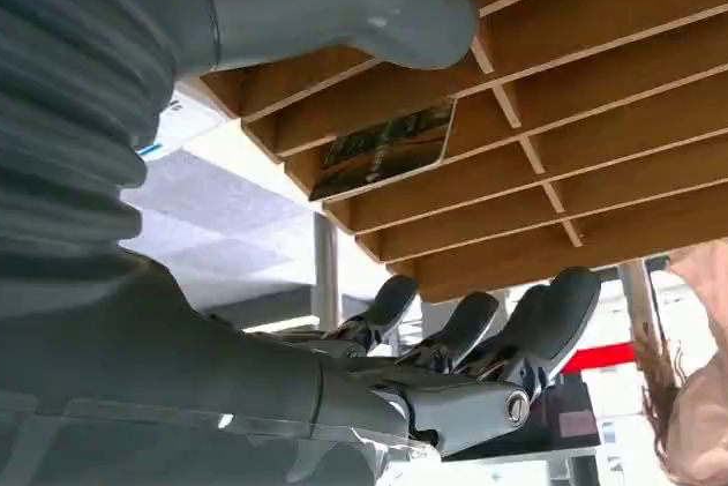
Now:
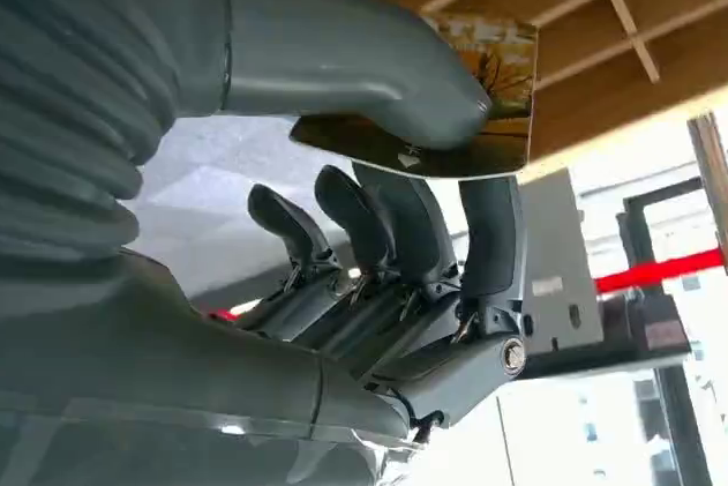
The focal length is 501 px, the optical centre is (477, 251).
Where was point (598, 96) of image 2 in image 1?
[531, 249]
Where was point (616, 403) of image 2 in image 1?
[528, 484]
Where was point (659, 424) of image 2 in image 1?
out of view
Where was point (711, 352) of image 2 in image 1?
[622, 437]
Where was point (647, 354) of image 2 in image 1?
[560, 444]
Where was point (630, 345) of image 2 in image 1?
[545, 433]
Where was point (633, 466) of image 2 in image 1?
out of view
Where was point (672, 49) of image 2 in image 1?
[591, 223]
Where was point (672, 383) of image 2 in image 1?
[583, 466]
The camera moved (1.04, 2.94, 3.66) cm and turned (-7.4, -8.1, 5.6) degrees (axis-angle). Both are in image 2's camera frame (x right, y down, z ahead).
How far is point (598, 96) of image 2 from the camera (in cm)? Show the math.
Same point in image 1: (531, 249)
Lens distortion: small
Without the rotation = (531, 249) rotated by (7.4, 8.1, -5.6) degrees = (601, 174)
Disparity in y = 174 - 96 = 78 px
Pixels from centre = 174 - 251 = -77 px
Depth = (focal length * move down - pixels from centre * move ahead) / disparity = (501 * 2.94 - (-77) * 3.66) / 78 = (1472.94 - (-281.82)) / 78 = 1754.76 / 78 = 22.5 cm
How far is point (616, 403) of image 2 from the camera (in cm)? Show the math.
Same point in image 1: (528, 484)
Lens distortion: small
Without the rotation = (528, 484) rotated by (7.4, 8.1, -5.6) degrees = (616, 405)
Disparity in y = 405 - 403 = 2 px, too small to triangulate
Depth ~ 356.1 cm
